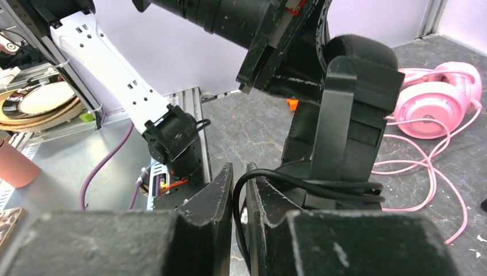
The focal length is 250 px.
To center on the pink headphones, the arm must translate right.
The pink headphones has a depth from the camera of 15.8 inches.
